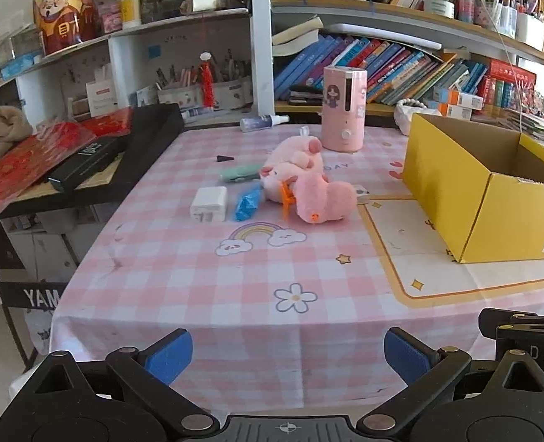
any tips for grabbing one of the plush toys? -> Close gently around the middle of its body, since it's soft and will squash under the fingers.
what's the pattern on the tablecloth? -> It has a pale pink and white check with printed clouds, a rainbow, a flower and stars.
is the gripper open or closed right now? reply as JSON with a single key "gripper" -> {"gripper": "open"}
Give an estimate of the distance between the spot at x=213, y=302 and pixel x=369, y=437. Answer in mm. Number only. -> 253
Given 120 millimetres, is the spot at x=213, y=302 nearer the camera than that? Yes or no? -> No
I want the one farther from the camera, the table at x=247, y=302 or the pink plush toys at x=305, y=177. -> pink plush toys
